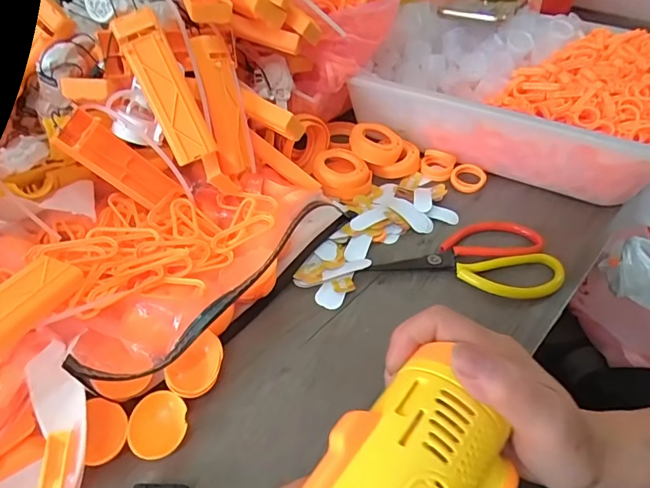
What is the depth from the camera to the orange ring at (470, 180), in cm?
48.9
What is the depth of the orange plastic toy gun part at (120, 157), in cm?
37.4
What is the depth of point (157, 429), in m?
0.284
